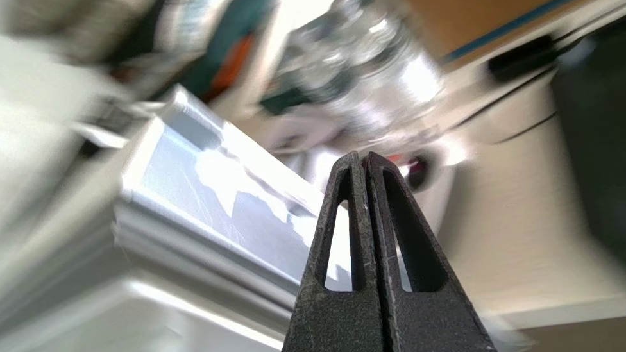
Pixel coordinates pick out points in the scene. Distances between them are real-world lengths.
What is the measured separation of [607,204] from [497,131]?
16.2 centimetres

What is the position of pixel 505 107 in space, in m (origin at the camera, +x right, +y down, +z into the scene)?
(0.233, -0.083, 0.496)

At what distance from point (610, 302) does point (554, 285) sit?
0.042 metres

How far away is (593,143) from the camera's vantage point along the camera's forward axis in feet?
1.267

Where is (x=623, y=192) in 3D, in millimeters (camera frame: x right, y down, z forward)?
(267, 14, 345)

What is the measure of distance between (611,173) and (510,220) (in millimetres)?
97

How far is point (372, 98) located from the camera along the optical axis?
0.566 metres

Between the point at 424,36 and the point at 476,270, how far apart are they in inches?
13.44

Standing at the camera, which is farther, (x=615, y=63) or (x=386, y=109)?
(x=386, y=109)

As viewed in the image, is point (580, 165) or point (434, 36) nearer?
point (580, 165)

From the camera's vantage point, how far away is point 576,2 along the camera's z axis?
1.713 ft

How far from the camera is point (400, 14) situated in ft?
1.792

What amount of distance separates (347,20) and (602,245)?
1.250 feet

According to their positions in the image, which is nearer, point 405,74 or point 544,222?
point 544,222

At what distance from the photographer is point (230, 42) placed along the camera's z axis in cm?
131.6

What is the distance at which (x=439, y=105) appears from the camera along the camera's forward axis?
585 millimetres

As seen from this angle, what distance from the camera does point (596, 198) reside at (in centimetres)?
35.9

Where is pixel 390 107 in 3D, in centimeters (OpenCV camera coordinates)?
(10.7, -9.4, 56.9)

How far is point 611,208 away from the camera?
1.133ft

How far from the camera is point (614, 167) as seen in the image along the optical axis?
1.182ft

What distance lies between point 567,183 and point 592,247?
7.2 cm
